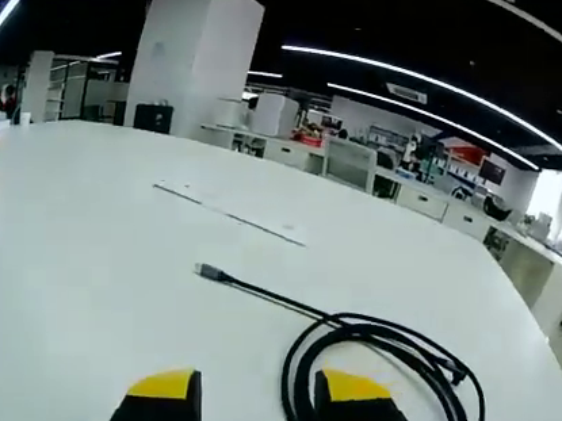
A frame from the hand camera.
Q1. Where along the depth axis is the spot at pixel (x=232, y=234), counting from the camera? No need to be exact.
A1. Estimated at 35 centimeters.

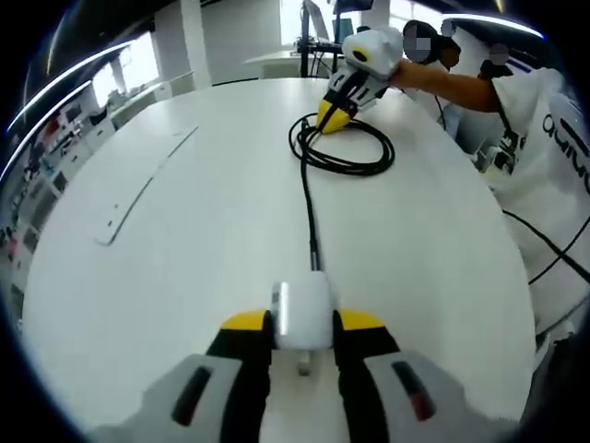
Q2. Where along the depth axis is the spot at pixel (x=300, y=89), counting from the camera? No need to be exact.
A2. Estimated at 47 centimeters.

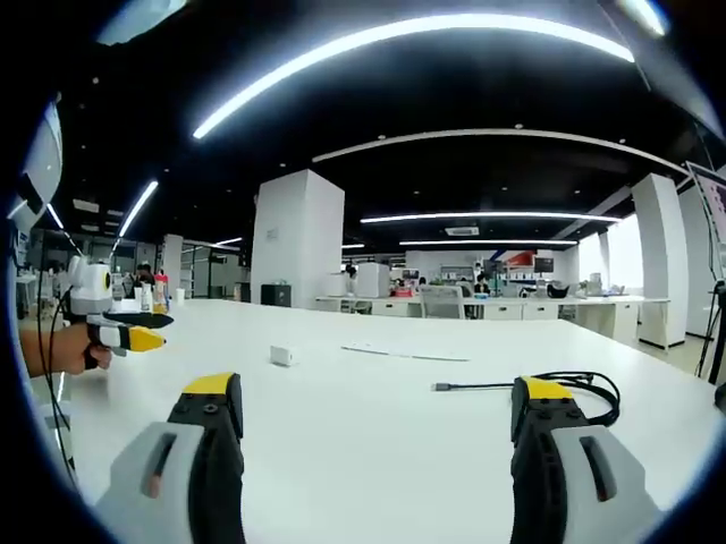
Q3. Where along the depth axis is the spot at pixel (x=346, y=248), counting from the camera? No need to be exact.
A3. Estimated at 565 centimeters.

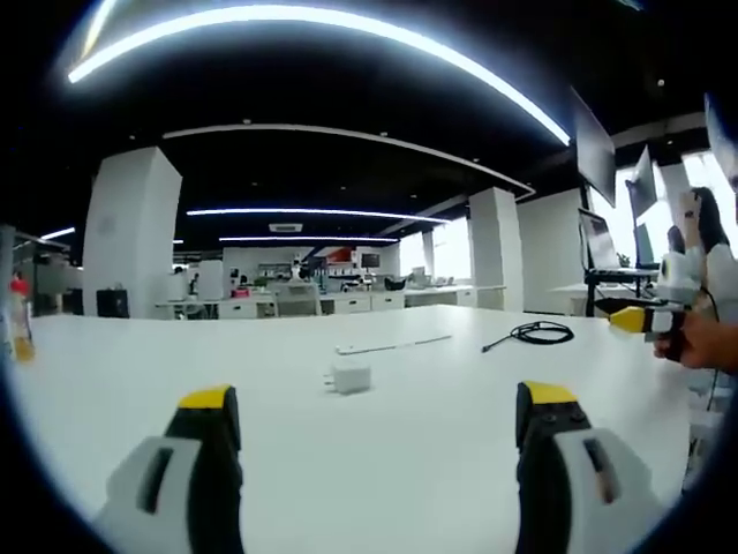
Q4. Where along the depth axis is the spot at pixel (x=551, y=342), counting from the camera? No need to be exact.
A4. Estimated at 41 centimeters.

